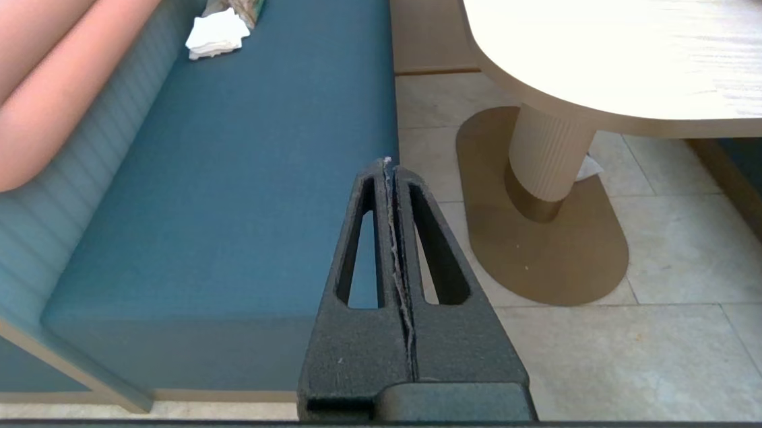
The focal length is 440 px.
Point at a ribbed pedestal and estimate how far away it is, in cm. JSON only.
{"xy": [547, 161], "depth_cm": 104.6}
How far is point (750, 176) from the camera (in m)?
1.172
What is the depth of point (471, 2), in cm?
48.1
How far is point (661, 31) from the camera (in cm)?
42.7
